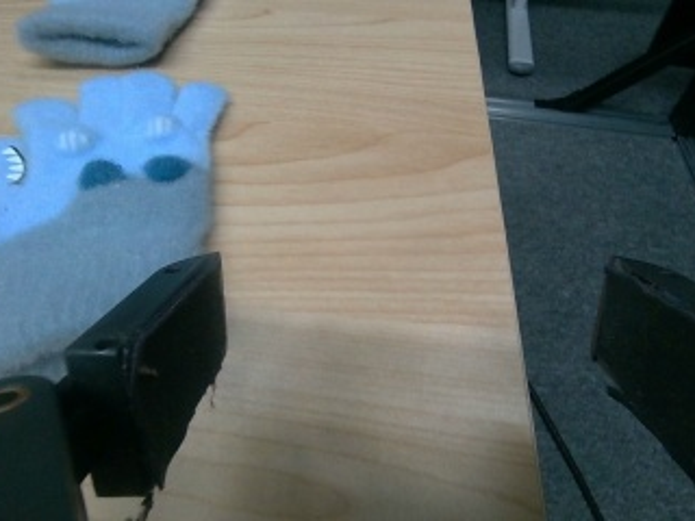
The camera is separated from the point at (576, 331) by 34 in.
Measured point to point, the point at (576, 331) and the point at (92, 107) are 34 in apart.
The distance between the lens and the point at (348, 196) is 6 in.
